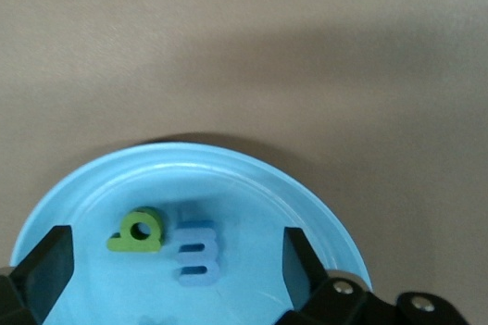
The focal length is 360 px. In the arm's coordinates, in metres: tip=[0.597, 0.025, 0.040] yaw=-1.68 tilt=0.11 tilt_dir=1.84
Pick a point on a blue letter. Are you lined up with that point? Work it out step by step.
Blue letter: pixel (199, 252)
Going straight down, the gripper lands at: (189, 210)
Error right in the image ≈ 0.005 m
Error up in the image ≈ -0.023 m
Image right, in the arm's axes = (cos(yaw), sin(yaw)) = (cos(-1.68), sin(-1.68)) = (-0.109, -0.994)
Image up, in the arm's axes = (-sin(yaw), cos(yaw)) = (0.994, -0.109)
Move = error right × image right + error up × image up = 0.005 × (-0.109, -0.994) + (-0.023) × (0.994, -0.109) = (-0.023, -0.002) m
Target = tip + move = (0.597, 0.025) + (-0.023, -0.002) = (0.574, 0.023) m
Length of the move = √((-0.023)² + (-0.002)²) = 0.023 m
Lined up (within 0.02 m)? 0.023 ≥ 0.02, so no
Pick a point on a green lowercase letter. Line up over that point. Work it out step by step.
Green lowercase letter: pixel (138, 231)
Going straight down, the gripper lands at: (189, 210)
Error right in the image ≈ -0.030 m
Error up in the image ≈ -0.012 m
Image right, in the arm's axes = (cos(yaw), sin(yaw)) = (cos(-1.68), sin(-1.68)) = (-0.109, -0.994)
Image up, in the arm's axes = (-sin(yaw), cos(yaw)) = (0.994, -0.109)
Move = error right × image right + error up × image up = -0.030 × (-0.109, -0.994) + (-0.012) × (0.994, -0.109) = (-0.009, 0.031) m
Target = tip + move = (0.597, 0.025) + (-0.009, 0.031) = (0.588, 0.056) m
Length of the move = √((-0.009)² + 0.031²) = 0.032 m
Lined up already (within 0.02 m)? 0.032 ≥ 0.02, so no
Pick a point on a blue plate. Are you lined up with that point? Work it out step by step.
Blue plate: pixel (68, 195)
Going straight down, the gripper lands at: (189, 210)
Error right in the image ≈ -0.066 m
Error up in the image ≈ 0.012 m
Image right, in the arm's axes = (cos(yaw), sin(yaw)) = (cos(-1.68), sin(-1.68)) = (-0.109, -0.994)
Image up, in the arm's axes = (-sin(yaw), cos(yaw)) = (0.994, -0.109)
Move = error right × image right + error up × image up = -0.066 × (-0.109, -0.994) + 0.012 × (0.994, -0.109) = (0.019, 0.064) m
Target = tip + move = (0.597, 0.025) + (0.019, 0.064) = (0.616, 0.089) m
Length of the move = √(0.019² + 0.064²) = 0.067 m
Lined up (within 0.02 m)? 0.067 ≥ 0.02, so no
